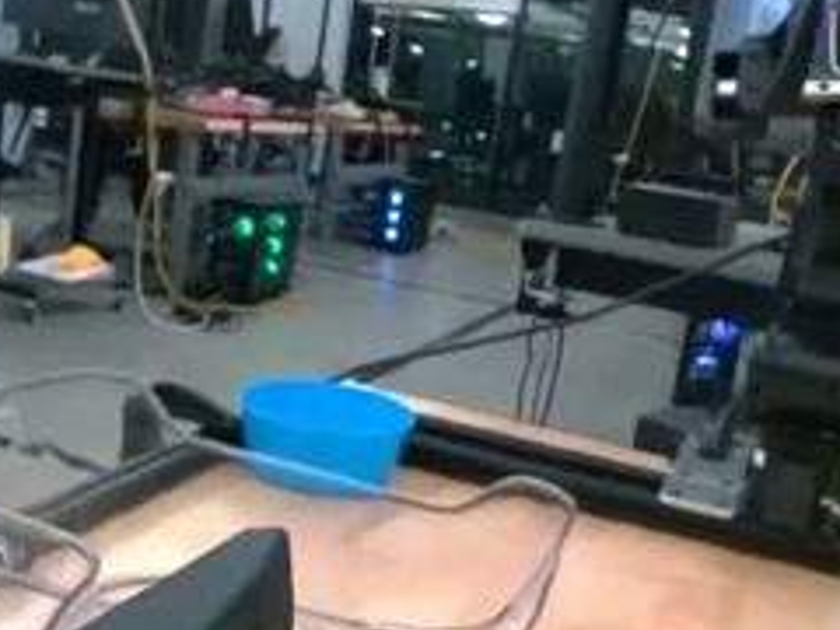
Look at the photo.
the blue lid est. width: 10.4 centimeters.
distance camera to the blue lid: 72.2 centimeters.
